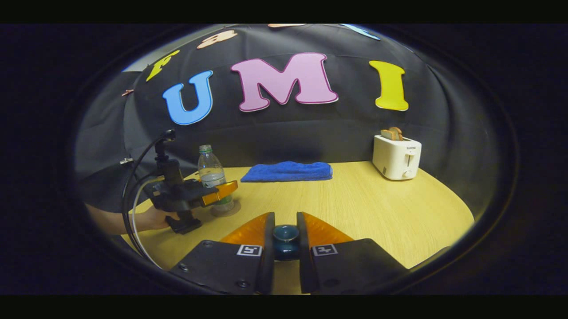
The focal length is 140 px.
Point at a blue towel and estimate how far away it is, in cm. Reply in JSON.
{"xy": [289, 171], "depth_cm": 53.7}
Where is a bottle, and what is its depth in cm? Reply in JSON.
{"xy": [211, 173], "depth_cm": 30.1}
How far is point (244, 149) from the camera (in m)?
0.609
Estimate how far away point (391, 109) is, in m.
0.426
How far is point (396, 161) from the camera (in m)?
0.354
